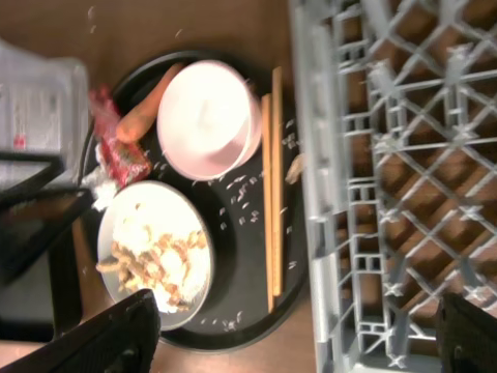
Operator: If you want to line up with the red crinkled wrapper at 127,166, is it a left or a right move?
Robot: Left
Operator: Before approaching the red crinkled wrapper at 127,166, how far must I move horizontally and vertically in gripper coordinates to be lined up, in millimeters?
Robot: 217 mm left, 87 mm down
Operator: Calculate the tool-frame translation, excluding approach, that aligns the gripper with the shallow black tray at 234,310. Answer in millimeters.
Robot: 71 mm left, 231 mm down
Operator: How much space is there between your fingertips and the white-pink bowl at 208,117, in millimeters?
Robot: 340 mm
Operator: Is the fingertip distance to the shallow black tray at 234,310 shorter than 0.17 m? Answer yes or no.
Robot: No
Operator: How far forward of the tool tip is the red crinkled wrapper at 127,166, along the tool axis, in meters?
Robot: 0.334 m
